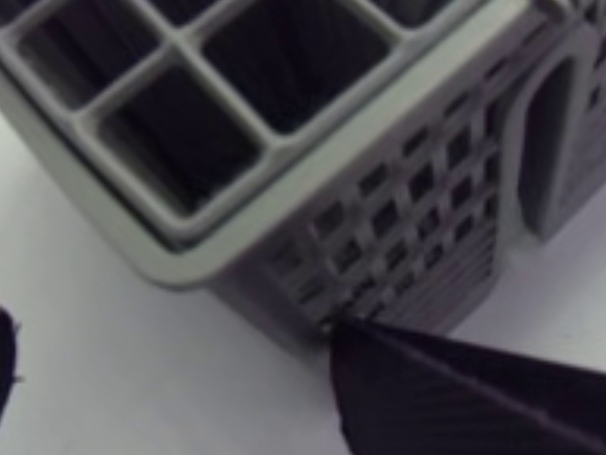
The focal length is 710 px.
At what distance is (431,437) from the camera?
80 mm

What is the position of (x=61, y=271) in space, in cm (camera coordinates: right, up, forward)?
(-7.3, -1.4, 20.9)

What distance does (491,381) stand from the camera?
70 mm

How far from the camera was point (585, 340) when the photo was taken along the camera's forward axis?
16.9 cm

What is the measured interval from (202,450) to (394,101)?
13.4 centimetres

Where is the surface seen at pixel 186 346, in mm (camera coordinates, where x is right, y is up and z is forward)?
(-31, -33, 191)

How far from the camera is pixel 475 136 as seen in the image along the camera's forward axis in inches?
3.75

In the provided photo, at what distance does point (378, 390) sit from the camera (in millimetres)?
96

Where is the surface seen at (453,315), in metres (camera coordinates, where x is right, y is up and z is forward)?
(0.036, -0.021, 0.166)

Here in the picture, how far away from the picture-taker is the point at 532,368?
0.075 m

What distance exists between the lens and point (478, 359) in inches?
3.17

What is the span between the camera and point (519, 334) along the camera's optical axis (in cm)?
17.3

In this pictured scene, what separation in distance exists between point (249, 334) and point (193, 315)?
1.7 centimetres

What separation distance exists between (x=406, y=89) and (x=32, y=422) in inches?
6.49

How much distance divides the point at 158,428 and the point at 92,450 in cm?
2.1

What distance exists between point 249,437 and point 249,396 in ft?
0.036

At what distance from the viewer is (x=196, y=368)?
0.189 meters
